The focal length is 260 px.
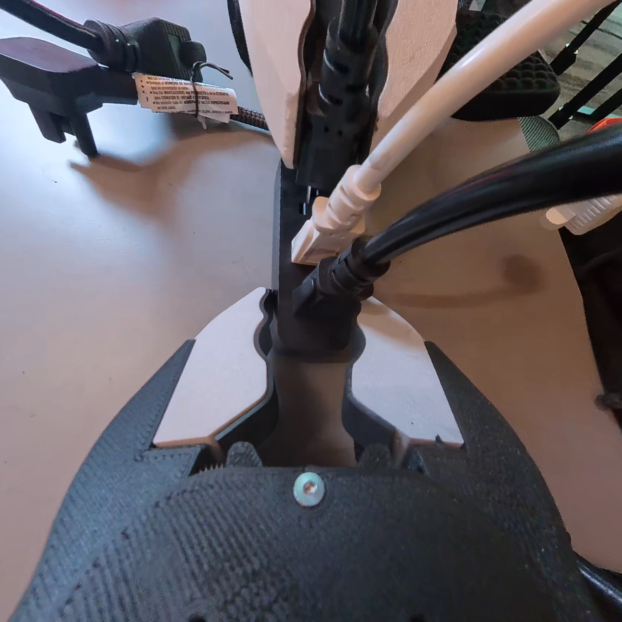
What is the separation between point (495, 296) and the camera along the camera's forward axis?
0.630 ft

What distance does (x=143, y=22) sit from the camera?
0.141m

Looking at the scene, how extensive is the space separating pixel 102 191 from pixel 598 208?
27.7 cm

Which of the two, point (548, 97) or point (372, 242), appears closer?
point (372, 242)

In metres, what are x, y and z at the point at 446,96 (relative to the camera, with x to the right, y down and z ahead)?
(0.032, -0.050, 0.061)

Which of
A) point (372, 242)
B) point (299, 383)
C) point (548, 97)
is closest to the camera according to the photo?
point (372, 242)

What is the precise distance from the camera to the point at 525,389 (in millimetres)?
173

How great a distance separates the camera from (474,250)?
0.200m

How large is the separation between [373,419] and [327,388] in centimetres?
8.0

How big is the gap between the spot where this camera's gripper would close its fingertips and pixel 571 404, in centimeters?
19.5

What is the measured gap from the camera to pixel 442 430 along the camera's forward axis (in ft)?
0.212

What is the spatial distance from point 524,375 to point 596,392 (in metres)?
0.061

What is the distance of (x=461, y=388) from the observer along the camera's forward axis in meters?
0.076

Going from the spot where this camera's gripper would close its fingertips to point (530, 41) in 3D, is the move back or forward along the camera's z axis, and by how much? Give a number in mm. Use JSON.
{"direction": "back", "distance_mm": 94}

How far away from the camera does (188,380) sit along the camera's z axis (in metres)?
0.077

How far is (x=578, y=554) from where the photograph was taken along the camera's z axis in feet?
0.478

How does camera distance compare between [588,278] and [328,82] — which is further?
[588,278]

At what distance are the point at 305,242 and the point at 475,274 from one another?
14.9 cm

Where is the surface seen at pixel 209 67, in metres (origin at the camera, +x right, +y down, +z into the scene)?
(-0.076, -0.182, 0.195)

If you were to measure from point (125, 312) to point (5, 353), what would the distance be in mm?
49

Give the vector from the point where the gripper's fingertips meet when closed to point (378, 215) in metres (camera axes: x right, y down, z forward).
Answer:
(0.049, -0.060, 0.046)

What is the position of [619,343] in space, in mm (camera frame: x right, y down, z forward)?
(226, 24, 191)

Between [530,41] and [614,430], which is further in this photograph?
[614,430]

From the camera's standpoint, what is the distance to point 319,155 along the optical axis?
9.9cm

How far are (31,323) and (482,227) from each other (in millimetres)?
293

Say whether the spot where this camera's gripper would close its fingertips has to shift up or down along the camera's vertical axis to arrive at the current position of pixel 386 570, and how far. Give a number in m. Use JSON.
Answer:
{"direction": "down", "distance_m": 0.049}

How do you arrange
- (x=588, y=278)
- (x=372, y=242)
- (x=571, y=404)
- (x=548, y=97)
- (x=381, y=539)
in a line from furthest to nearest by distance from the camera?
(x=548, y=97) → (x=588, y=278) → (x=571, y=404) → (x=372, y=242) → (x=381, y=539)
